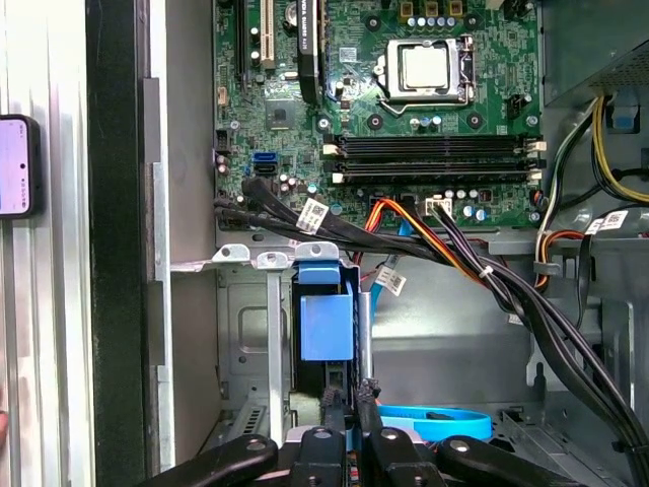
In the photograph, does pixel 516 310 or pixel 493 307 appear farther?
pixel 493 307

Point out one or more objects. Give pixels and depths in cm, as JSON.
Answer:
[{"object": "disk", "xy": [327, 323], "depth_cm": 16.1}, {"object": "phone", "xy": [16, 168], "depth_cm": 30.3}]

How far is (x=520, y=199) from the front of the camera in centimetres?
30.1

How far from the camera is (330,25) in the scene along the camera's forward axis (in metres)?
0.299

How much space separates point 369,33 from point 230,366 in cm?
27.5

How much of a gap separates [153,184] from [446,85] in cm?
23.3

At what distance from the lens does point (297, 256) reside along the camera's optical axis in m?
0.159

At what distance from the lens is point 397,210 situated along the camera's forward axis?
26.3 cm

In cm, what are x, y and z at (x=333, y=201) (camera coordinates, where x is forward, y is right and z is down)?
(29.8, 0.6, -3.5)

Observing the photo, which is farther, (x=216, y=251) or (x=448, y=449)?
(x=216, y=251)

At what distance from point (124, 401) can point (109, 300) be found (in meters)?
0.037

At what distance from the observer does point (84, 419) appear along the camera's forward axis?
319mm

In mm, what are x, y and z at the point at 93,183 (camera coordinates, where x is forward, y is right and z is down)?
(143, -83, -23)

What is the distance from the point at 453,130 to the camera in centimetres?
29.9

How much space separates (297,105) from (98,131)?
18.0 cm

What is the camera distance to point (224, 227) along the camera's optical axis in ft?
0.990

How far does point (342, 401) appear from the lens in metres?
0.163
